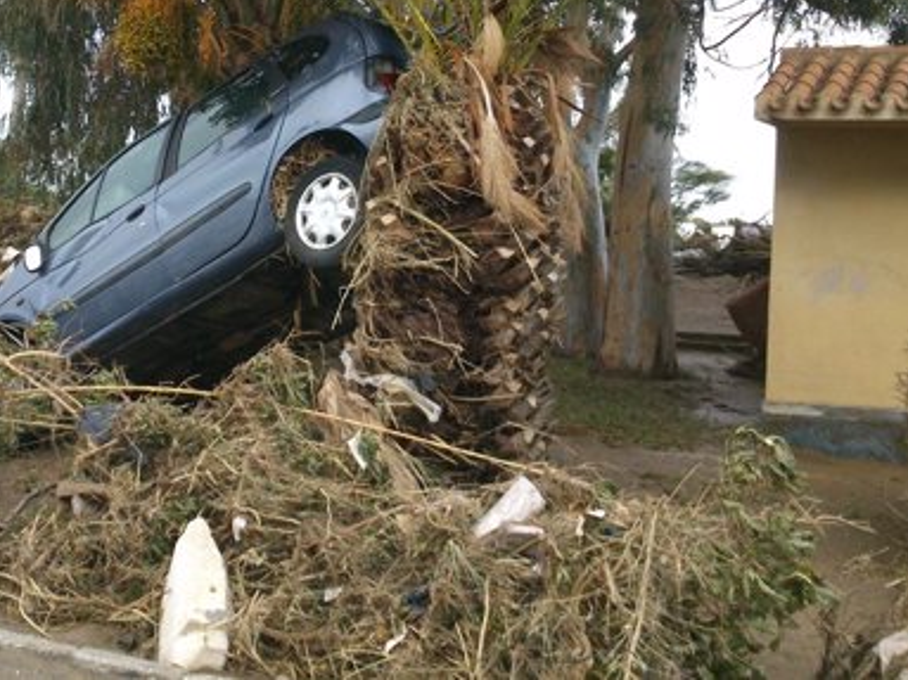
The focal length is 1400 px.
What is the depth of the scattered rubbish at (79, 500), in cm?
650.2
